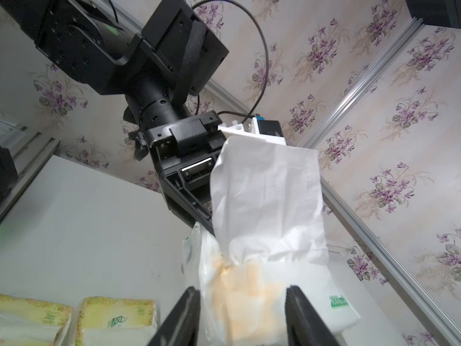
**Question:** would 3.7 cm of forward travel leave the gripper short of the pale yellow tissue pack near column 2, row 329
**Answer:** yep

**Question:** lateral delta fingertips to the pale yellow tissue pack near column 2, row 329
Tell me briefly.
**Answer:** Probably 30.7 cm to the left.

**Question:** Up or down, going by the wrist camera, to point the end effector at the pale yellow tissue pack near column 2, row 329? Tell me briefly.
**Answer:** The answer is down.

